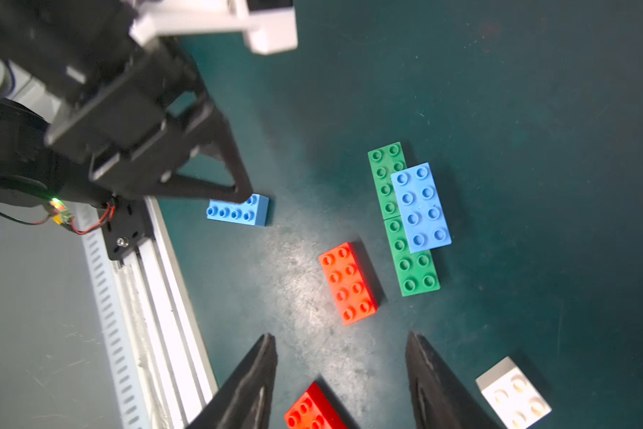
Cropping slivers off the image's lower edge, which object is lost sooner, the green lego brick at 387,160 or the blue brick at 425,226? Return JSON.
Answer: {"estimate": "the blue brick"}
If you read the image row by row starting at the top edge, which of the green lego brick at 387,160 or the blue brick at 425,226 comes up first? Return JSON.
Answer: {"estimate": "the green lego brick"}
